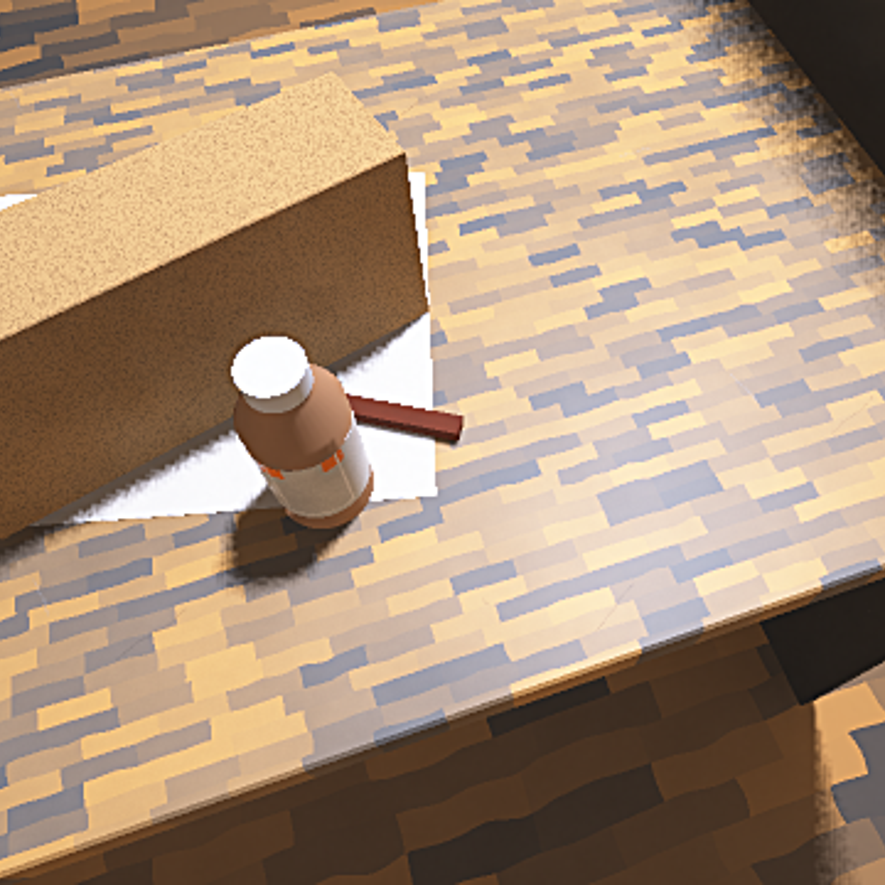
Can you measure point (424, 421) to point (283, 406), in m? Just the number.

0.117

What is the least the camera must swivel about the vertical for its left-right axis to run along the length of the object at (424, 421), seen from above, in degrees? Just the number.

15

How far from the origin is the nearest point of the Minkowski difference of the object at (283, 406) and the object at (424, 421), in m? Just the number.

0.016

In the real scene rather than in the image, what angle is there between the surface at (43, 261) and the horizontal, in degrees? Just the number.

0

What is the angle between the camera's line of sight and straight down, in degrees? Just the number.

29

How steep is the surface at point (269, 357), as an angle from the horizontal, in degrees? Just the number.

0

